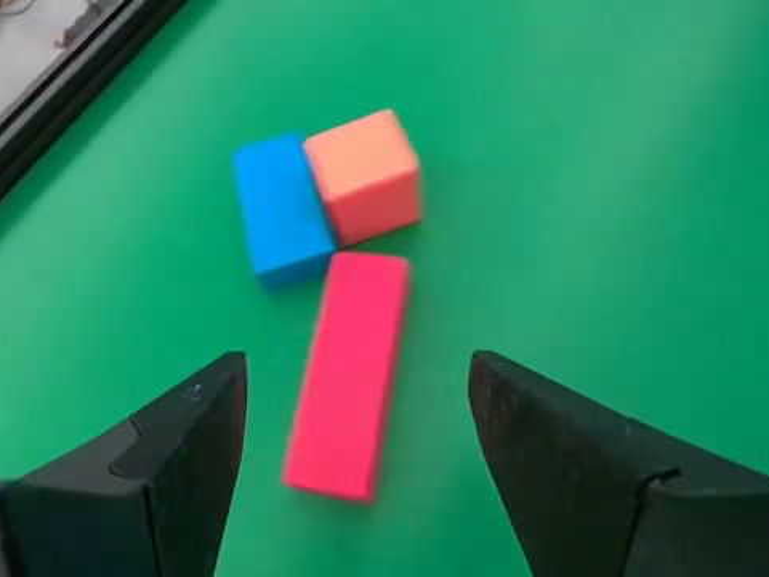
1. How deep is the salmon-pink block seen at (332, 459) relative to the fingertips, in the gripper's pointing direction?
About 0.024 metres.
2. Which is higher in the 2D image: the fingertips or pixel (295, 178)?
Pixel (295, 178).
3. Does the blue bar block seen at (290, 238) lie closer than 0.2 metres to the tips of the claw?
Yes.
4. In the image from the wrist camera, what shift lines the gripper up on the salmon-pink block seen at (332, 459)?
Left 0.004 metres, down 0.038 metres.
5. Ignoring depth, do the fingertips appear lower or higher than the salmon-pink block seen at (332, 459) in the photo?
Higher.
